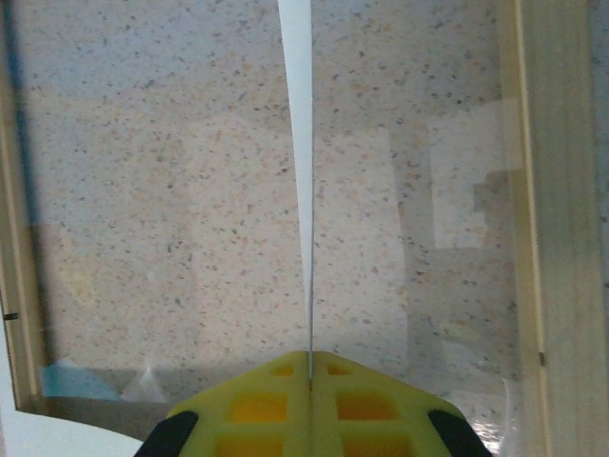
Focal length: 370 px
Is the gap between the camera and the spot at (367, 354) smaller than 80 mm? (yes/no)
No
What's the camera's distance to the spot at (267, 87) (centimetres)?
Estimated at 18.5 cm.
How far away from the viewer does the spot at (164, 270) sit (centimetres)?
Approximately 22.2 cm.
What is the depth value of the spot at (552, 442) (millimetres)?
Roughly 127 mm from the viewpoint.
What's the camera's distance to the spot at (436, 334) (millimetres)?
Looks like 160 mm.
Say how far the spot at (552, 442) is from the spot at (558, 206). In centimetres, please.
roughly 8.1 cm
